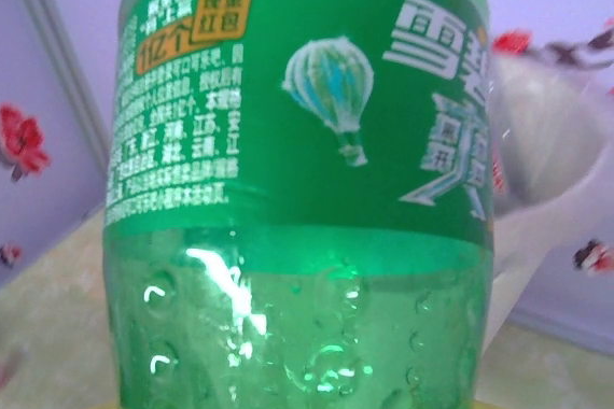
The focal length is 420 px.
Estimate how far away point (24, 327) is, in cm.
56.7
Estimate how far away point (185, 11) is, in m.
0.06
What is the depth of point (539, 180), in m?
0.34
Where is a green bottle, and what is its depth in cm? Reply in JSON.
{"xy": [298, 221], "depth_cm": 6.0}
